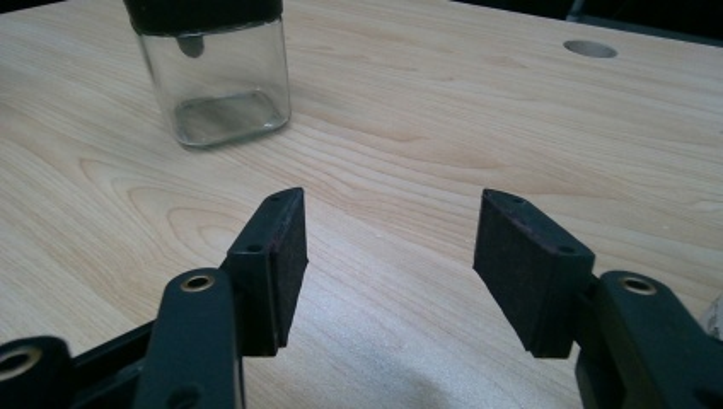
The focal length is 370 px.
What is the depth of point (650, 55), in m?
0.353
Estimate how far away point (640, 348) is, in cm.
5.3
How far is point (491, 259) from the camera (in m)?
0.095
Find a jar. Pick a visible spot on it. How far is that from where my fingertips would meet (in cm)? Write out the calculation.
Where the fingertips would meet: at (390, 225), depth ≈ 11.2 cm
Jar: at (215, 72), depth ≈ 19.0 cm
Forward = object depth − fingertip depth = 19.0 − 11.2 = 7.8 cm
Right of the fingertips ≈ -8.4 cm
Down from the fingertips ≈ -7.5 cm
Straight-line distance = √(forward² + right² + down²) = √(7.8² + (-8.4)² + (-7.5)²) = 13.7 cm
